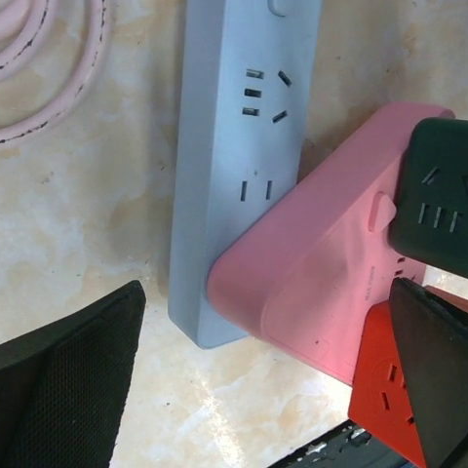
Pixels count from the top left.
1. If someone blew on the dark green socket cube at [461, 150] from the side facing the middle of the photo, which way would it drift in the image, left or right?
right
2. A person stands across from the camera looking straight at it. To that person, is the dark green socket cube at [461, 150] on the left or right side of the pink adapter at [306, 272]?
left
